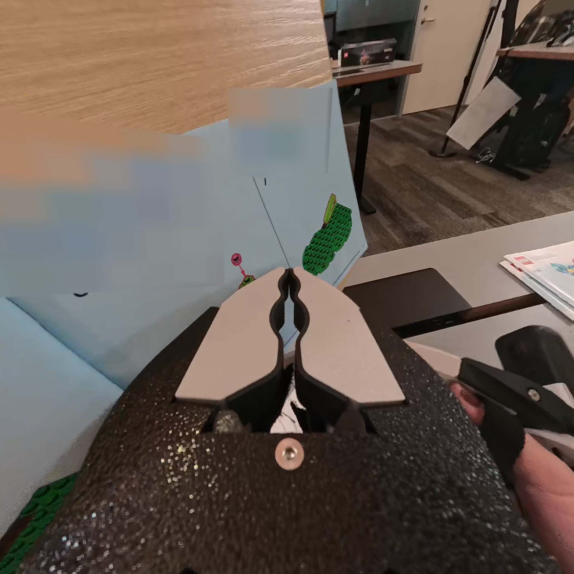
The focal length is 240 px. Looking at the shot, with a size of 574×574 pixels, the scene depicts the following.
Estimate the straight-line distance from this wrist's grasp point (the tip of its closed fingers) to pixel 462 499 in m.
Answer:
0.115

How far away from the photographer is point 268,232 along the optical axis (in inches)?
5.25

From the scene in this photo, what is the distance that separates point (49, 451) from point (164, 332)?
0.047 metres

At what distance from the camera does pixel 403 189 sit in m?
2.018

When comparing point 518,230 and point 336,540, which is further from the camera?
point 518,230

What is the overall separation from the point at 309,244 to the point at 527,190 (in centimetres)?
256.5

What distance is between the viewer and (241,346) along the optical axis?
3.11 inches

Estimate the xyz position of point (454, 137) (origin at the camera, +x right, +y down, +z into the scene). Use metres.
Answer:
(1.498, -1.338, 2.149)

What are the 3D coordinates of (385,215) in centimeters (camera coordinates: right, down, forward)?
(73.2, -53.2, 179.0)

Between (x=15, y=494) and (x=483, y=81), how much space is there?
498.5 cm

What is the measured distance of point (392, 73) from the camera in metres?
1.151

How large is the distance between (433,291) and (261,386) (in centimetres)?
40.5

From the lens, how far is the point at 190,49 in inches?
3.60

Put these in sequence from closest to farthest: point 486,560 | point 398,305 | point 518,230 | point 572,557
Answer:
1. point 486,560
2. point 572,557
3. point 398,305
4. point 518,230

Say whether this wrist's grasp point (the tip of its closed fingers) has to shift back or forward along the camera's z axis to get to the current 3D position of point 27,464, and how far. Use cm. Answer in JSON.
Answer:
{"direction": "back", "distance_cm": 7.4}

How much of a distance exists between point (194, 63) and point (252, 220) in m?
0.064

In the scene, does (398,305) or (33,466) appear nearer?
(33,466)

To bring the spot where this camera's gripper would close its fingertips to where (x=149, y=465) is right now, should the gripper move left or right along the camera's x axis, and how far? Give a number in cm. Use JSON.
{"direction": "left", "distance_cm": 2.7}

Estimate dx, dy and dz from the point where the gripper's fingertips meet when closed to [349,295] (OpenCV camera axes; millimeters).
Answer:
(103, 23, 257)

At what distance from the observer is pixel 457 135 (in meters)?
2.138

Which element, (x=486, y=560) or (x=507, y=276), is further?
(x=507, y=276)

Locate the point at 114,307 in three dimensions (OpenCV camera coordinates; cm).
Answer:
(-6.3, 0.8, 8.8)

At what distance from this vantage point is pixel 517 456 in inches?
5.02

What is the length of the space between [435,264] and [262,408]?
455 mm

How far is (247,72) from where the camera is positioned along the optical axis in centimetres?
10.9

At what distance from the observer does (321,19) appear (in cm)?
13.6

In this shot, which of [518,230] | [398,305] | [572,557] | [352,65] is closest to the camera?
[572,557]
